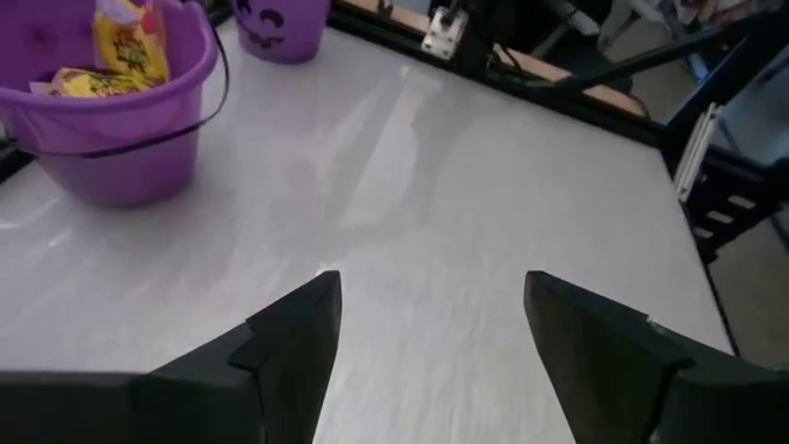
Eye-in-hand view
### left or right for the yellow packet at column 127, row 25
Left.

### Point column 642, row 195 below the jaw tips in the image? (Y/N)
N.

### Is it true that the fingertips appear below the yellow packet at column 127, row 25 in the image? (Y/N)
Y.

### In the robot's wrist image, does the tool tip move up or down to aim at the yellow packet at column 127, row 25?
Up.

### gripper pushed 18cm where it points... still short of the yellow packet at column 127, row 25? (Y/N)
Y.

